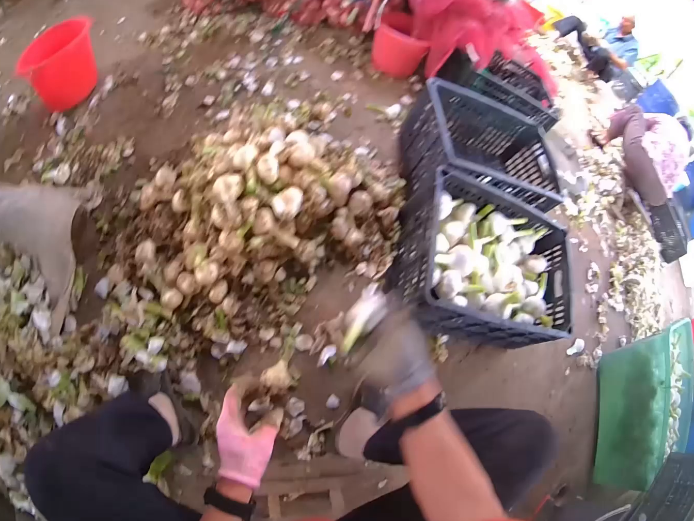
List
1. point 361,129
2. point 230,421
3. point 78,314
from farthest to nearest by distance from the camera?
1. point 361,129
2. point 78,314
3. point 230,421

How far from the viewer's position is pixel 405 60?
3.140 feet

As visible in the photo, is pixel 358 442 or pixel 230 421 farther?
pixel 358 442

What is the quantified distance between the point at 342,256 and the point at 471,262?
0.299 m

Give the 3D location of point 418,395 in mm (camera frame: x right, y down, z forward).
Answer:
(94, 176, 383)

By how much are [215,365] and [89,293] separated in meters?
0.364

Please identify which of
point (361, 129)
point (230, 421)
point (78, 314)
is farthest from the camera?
point (361, 129)

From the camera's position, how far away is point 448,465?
0.306 m

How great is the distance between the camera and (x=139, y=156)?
0.712 metres

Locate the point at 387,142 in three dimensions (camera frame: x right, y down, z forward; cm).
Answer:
(12.9, -36.4, 93.3)

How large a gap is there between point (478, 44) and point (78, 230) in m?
1.337

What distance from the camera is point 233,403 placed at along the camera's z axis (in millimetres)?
344

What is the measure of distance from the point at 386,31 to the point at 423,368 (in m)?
1.031

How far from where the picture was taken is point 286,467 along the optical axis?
0.579m

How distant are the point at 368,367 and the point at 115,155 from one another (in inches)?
33.27

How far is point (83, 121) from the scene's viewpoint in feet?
2.287

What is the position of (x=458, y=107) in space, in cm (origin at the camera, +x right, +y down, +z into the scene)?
(36.4, -48.0, 88.3)

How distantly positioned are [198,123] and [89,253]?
0.483 m

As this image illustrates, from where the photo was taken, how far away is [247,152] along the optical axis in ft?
1.931

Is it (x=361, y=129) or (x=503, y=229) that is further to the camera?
(x=361, y=129)

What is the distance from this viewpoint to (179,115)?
2.584ft

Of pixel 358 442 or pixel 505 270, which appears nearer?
pixel 358 442

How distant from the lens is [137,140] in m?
0.722
